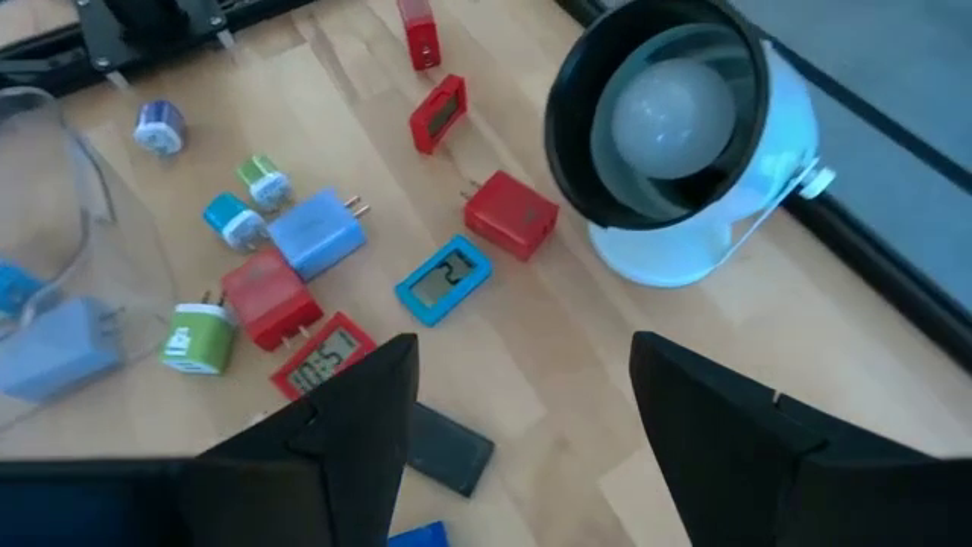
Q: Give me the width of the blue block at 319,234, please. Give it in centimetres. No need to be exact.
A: about 6 centimetres
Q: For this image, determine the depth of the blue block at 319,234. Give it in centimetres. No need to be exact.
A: about 35 centimetres
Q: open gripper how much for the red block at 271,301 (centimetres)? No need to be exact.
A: about 5 centimetres
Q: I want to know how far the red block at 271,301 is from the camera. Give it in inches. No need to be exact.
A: about 13 inches
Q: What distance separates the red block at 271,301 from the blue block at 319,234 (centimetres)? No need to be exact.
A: about 6 centimetres
